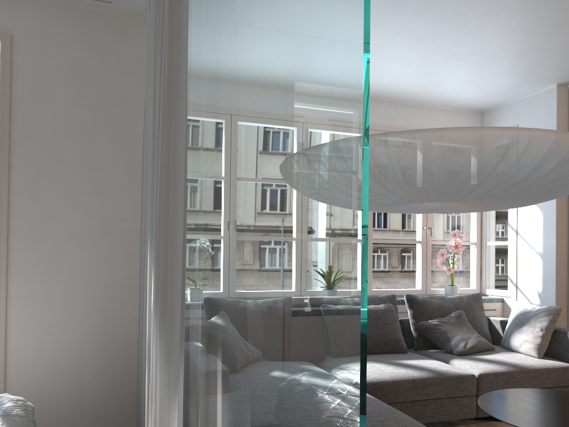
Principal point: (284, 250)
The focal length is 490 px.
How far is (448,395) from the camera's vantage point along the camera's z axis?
10.9 feet

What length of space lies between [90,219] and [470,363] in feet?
9.40

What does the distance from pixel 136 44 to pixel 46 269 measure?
62.0 inches

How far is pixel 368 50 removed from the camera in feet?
1.90

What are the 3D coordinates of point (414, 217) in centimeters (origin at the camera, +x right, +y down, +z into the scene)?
(1386, -356, 5249)

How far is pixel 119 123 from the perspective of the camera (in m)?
3.21

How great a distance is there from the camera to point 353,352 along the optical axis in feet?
1.93

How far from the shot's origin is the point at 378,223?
53.3m

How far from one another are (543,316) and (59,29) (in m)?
4.09

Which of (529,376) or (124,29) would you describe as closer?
(124,29)

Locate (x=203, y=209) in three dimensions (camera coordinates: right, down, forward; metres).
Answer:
(-0.27, -0.14, 1.61)

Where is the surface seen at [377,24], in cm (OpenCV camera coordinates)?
(63, -153, 334)

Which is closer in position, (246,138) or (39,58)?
(246,138)

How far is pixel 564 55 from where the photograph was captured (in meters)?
3.82

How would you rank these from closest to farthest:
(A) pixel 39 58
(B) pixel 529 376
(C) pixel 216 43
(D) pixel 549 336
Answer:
1. (C) pixel 216 43
2. (A) pixel 39 58
3. (B) pixel 529 376
4. (D) pixel 549 336

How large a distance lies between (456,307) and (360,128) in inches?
163

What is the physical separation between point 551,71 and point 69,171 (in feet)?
12.7

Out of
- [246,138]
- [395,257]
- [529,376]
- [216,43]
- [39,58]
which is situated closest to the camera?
[246,138]

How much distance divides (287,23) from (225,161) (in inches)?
20.2

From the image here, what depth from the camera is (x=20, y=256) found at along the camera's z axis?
9.89ft

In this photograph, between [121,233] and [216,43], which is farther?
[121,233]

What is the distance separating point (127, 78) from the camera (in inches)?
127

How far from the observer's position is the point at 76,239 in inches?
123
